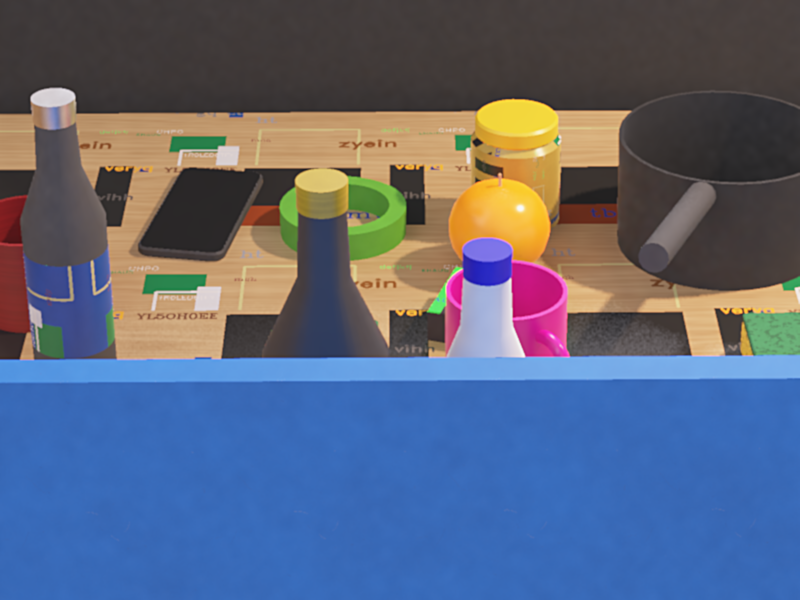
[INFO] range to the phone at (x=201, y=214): 1.94 m
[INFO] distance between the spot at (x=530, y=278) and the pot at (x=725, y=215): 0.19 m
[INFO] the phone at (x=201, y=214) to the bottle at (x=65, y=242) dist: 0.31 m
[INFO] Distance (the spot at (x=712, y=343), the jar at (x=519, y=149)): 0.23 m
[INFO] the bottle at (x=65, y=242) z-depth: 1.63 m
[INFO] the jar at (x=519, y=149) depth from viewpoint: 1.87 m
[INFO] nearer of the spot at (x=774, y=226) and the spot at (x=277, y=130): the spot at (x=774, y=226)
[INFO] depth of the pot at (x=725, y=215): 1.80 m
